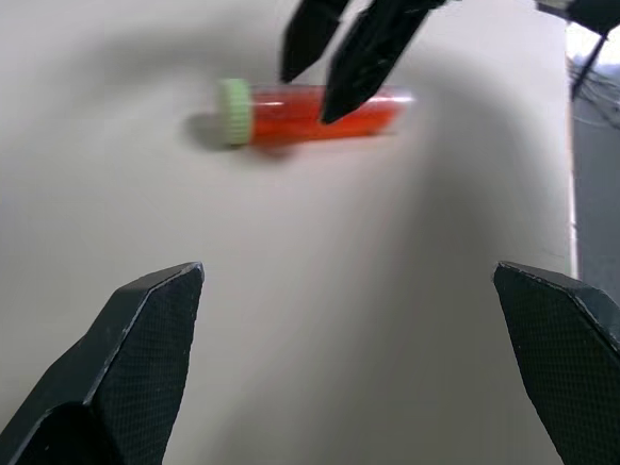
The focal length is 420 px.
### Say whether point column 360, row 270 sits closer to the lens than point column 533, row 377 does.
no

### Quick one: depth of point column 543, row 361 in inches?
~3.1 in

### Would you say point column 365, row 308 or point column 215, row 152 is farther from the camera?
point column 215, row 152

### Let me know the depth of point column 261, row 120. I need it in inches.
~8.6 in

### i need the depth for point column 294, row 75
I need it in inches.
~10.0 in

